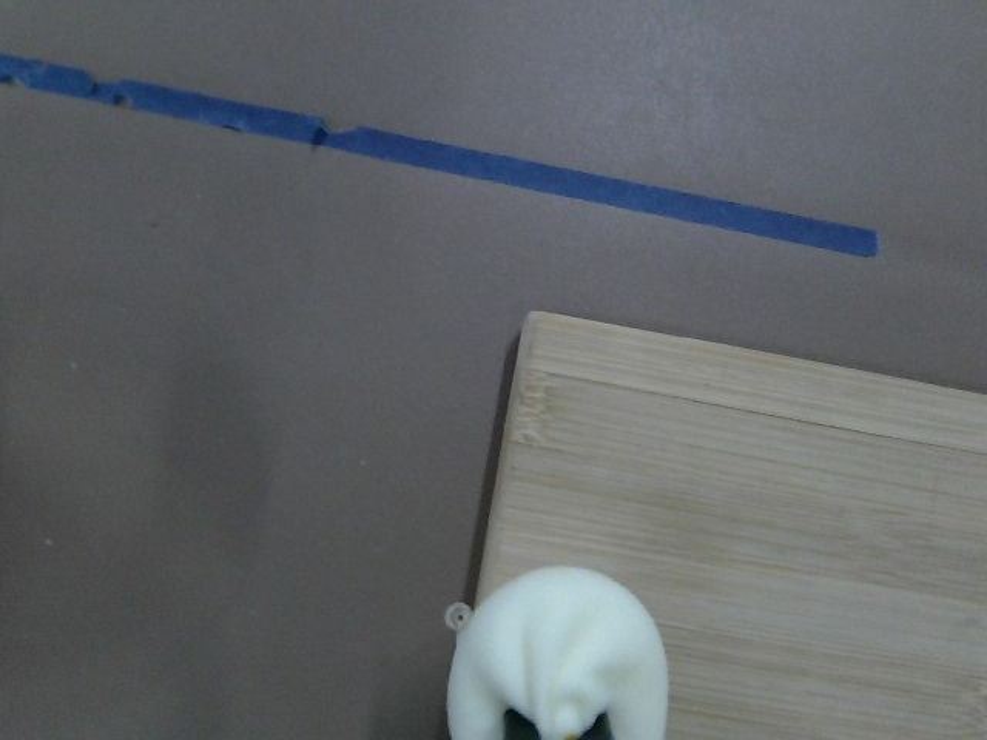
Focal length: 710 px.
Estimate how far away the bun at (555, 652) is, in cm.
17.2
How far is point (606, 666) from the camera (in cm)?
15.8
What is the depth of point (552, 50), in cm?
25.1
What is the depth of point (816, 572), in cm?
22.2
